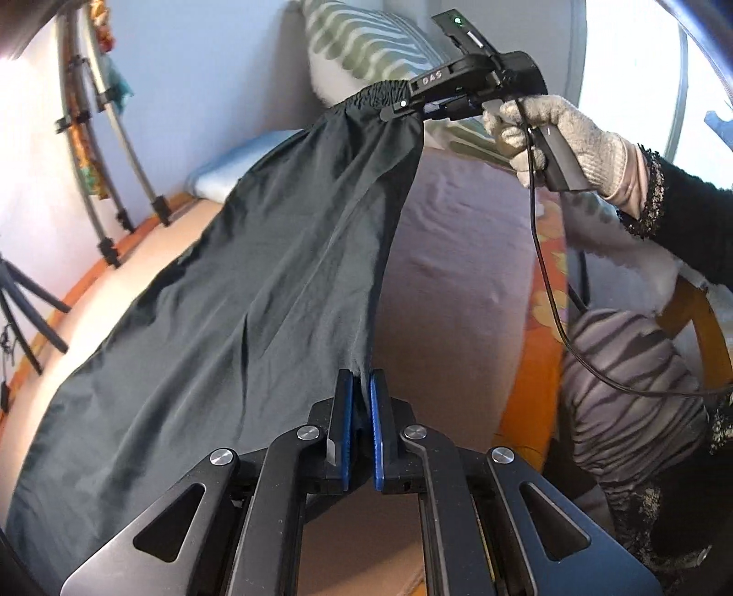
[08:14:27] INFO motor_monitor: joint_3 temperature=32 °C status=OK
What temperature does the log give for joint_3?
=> 32 °C
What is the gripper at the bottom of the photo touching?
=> A dark cloth garment
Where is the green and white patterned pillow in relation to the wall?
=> The pillow is next to the wall, at the back of the scene.
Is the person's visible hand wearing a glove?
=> Yes, the hand is wearing a light-coloured glove.
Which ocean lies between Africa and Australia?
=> The Indian Ocean lies between Africa and Australia.
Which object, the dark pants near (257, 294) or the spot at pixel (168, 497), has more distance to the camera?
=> the dark pants near (257, 294)
